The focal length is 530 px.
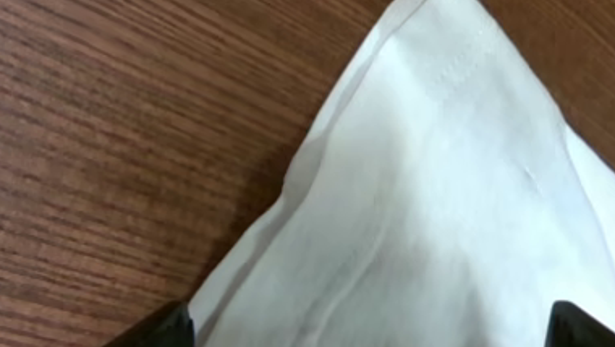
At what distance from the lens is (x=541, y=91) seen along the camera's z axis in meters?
0.16

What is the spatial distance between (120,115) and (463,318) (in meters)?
0.11

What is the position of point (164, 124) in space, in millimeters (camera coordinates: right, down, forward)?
(-32, -11, 123)

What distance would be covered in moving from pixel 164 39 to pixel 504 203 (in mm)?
109

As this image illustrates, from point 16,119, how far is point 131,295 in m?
0.04

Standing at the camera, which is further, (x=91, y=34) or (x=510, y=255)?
(x=510, y=255)

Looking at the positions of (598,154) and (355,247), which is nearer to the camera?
(355,247)

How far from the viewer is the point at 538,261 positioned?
0.551 ft

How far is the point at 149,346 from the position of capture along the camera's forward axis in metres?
0.08

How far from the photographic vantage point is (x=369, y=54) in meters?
0.14

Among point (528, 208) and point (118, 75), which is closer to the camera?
point (118, 75)

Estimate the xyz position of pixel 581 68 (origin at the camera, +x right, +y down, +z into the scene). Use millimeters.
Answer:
(100, -38, 178)

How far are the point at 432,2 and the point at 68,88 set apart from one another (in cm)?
9.1

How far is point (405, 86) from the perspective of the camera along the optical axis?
144mm

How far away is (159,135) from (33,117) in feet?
0.08

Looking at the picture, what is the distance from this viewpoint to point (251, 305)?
132mm

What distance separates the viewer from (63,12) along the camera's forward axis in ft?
0.37

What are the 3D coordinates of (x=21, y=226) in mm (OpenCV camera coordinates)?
(-56, 10, 113)

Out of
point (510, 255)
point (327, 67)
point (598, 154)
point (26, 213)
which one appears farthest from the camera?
point (598, 154)

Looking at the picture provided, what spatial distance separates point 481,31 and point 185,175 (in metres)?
0.09

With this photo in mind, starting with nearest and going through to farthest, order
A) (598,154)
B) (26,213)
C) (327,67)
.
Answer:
(26,213), (327,67), (598,154)

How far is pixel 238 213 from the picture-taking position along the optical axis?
13.0 centimetres

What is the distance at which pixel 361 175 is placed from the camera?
14.2cm
